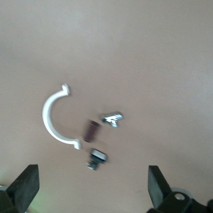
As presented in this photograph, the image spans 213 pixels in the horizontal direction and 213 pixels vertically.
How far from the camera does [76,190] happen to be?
0.630 meters

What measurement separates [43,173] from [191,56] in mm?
587

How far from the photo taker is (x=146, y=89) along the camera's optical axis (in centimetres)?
53.0

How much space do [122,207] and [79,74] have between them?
0.459 m

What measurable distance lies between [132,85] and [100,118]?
13.9 centimetres

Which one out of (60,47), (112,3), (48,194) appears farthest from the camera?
(48,194)

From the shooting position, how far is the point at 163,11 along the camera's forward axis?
48.2 cm

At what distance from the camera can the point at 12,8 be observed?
0.531 meters

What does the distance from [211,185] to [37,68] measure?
2.095 ft

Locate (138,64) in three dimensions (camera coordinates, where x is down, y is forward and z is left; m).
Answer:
(-0.118, 0.518, -0.089)

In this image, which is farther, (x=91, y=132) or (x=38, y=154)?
(x=38, y=154)

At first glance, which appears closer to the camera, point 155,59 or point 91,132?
point 155,59

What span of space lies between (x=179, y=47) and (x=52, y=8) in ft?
1.196

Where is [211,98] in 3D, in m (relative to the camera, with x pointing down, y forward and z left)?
(-0.022, 0.512, -0.289)

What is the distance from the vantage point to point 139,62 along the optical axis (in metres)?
0.517

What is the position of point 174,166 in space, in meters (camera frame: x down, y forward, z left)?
(0.182, 0.568, -0.207)

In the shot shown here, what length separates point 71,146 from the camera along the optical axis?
1.959ft

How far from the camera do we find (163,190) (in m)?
0.115

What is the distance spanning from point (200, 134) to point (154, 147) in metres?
0.137

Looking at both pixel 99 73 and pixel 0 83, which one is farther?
pixel 0 83

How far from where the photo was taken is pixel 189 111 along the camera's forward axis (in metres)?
0.527

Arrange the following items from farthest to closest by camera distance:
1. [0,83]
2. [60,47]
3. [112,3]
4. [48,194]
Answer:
[48,194]
[0,83]
[60,47]
[112,3]

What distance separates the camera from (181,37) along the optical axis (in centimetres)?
48.9
